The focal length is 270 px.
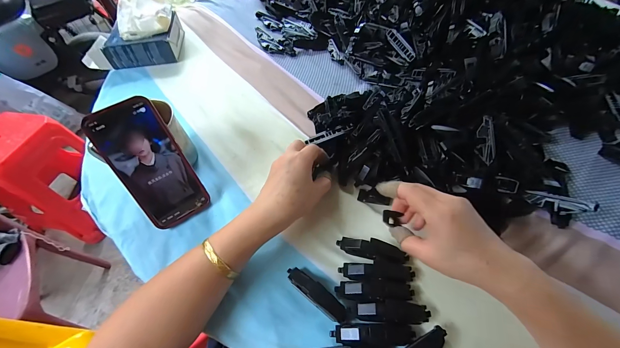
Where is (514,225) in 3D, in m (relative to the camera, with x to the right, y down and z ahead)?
(0.249, 0.063, 0.332)

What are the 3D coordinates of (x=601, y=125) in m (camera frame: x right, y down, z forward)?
(0.437, -0.072, 0.409)

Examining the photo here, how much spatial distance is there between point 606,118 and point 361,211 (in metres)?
0.408

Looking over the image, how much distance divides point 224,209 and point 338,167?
17.2cm

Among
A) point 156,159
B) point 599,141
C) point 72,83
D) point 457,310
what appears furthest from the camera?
point 72,83

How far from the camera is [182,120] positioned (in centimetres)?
48.2

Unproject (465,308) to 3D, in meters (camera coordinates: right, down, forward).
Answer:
(0.160, 0.139, 0.281)

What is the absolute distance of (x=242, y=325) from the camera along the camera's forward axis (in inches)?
11.33

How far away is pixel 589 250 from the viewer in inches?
11.97

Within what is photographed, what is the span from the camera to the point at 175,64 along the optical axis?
0.616 metres

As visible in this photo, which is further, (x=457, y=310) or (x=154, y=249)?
(x=154, y=249)

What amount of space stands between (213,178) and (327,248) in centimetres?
20.0

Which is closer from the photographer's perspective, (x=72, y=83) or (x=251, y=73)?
(x=251, y=73)

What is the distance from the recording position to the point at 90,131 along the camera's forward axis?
0.308 meters

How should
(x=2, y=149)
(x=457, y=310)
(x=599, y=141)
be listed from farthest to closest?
(x=2, y=149) → (x=599, y=141) → (x=457, y=310)

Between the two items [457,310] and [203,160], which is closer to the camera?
[457,310]

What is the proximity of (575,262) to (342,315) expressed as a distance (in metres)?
0.263

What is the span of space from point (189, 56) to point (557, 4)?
71.3 centimetres

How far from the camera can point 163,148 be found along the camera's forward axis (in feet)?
1.122

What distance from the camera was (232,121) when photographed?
48.0cm

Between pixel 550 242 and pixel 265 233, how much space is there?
32.6 centimetres

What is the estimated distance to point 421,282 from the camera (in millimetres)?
301

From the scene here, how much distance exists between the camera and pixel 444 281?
29.5 cm
